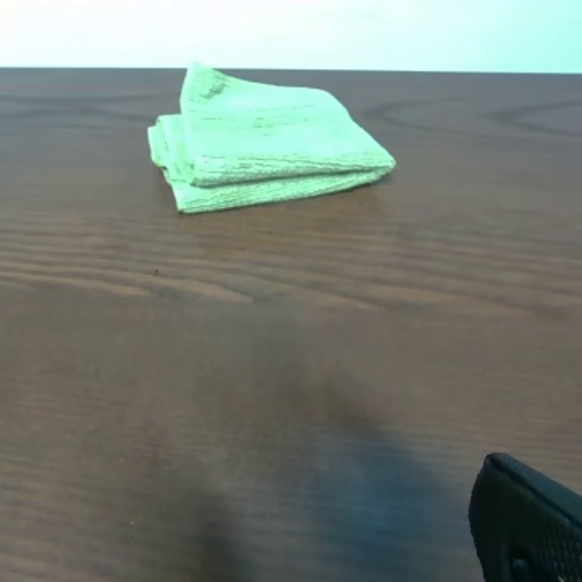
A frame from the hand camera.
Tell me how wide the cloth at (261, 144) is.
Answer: roughly 6.0 inches
